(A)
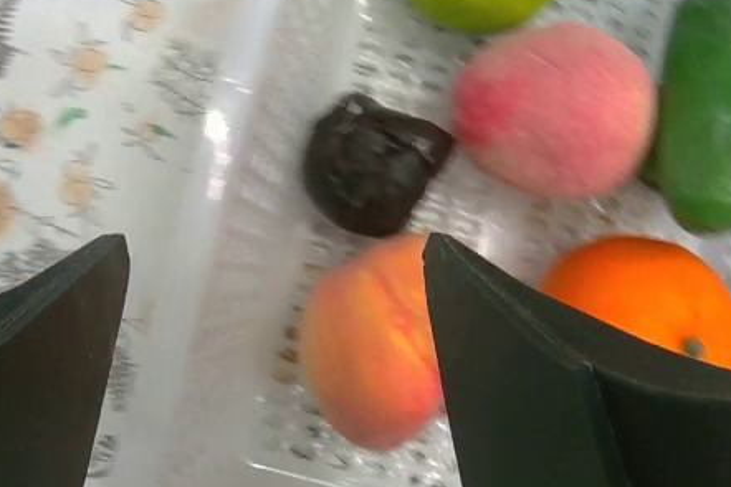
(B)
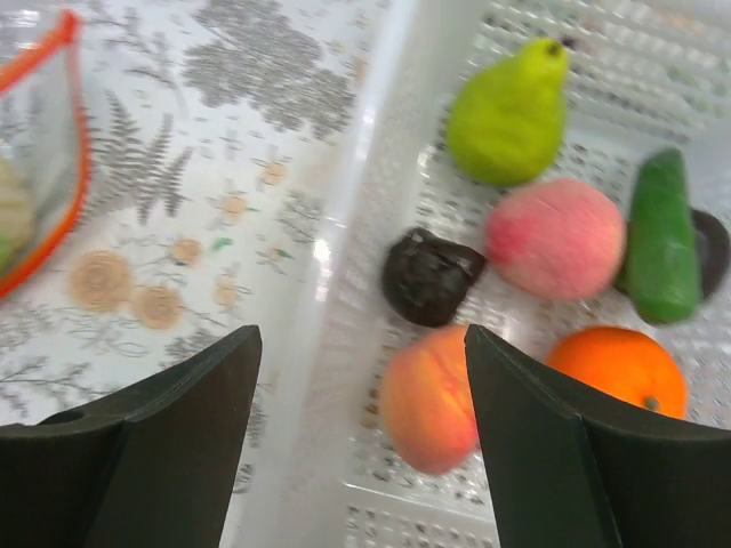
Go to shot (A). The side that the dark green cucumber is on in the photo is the right.
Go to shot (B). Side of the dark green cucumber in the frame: right.
